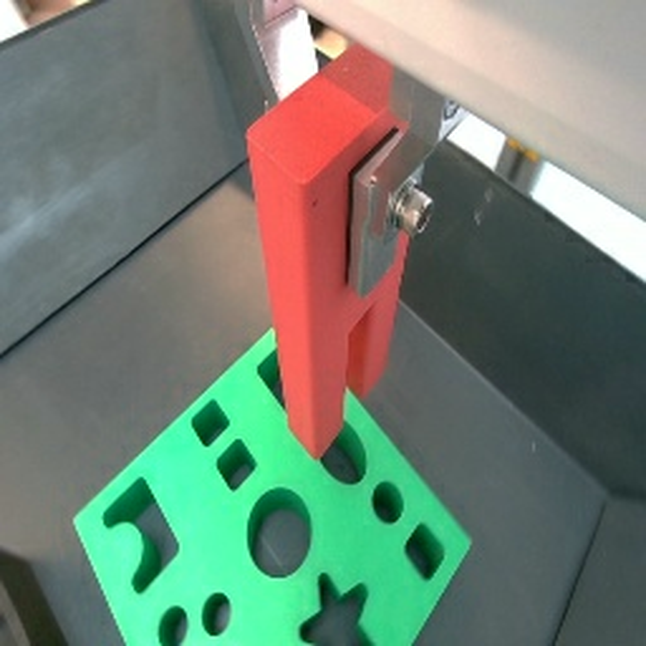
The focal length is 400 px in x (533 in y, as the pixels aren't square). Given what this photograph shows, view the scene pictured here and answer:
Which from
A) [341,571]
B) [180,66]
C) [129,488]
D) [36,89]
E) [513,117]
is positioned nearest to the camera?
[513,117]

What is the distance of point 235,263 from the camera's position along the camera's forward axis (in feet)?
1.63

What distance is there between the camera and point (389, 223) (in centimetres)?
12.4

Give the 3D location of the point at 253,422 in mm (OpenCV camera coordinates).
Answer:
(-56, 68, 355)

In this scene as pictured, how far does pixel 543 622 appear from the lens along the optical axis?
0.34m

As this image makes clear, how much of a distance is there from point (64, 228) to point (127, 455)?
21.8 centimetres

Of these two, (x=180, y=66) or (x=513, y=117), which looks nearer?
(x=513, y=117)

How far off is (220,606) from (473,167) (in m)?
0.35

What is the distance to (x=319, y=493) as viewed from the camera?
33.0 cm

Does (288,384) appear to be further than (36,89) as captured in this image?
No

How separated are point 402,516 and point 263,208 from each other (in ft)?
0.87

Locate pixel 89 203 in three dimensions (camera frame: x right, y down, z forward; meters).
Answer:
(-0.268, -0.107, 0.464)

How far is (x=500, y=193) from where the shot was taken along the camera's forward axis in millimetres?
338

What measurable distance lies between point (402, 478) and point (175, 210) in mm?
386

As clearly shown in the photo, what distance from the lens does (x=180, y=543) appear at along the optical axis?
0.31 m

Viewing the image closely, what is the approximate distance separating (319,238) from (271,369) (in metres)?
0.29

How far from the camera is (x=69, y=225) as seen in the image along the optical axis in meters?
0.45

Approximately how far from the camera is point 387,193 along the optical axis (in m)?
0.11

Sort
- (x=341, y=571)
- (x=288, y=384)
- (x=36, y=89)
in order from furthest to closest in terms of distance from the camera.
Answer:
1. (x=36, y=89)
2. (x=341, y=571)
3. (x=288, y=384)

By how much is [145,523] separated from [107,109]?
0.36 metres

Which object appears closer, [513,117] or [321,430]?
[513,117]

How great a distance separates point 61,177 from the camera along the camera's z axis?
445mm

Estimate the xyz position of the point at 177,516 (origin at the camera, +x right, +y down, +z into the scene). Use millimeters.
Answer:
(-112, 118, 319)
